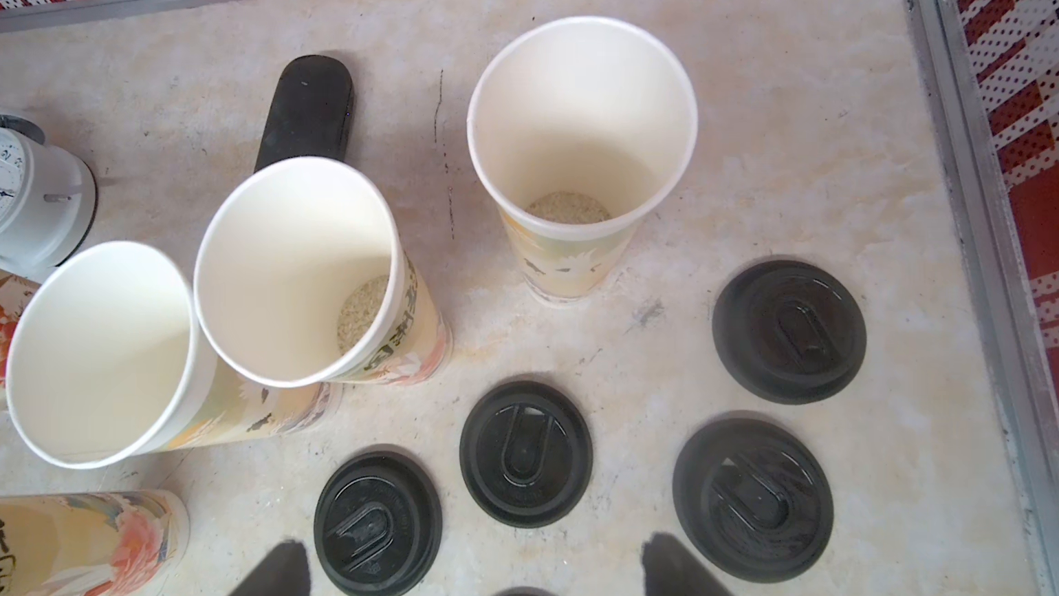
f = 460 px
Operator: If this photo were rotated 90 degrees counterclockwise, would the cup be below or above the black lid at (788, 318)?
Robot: Below.
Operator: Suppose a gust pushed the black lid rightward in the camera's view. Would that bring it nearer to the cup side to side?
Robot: No.
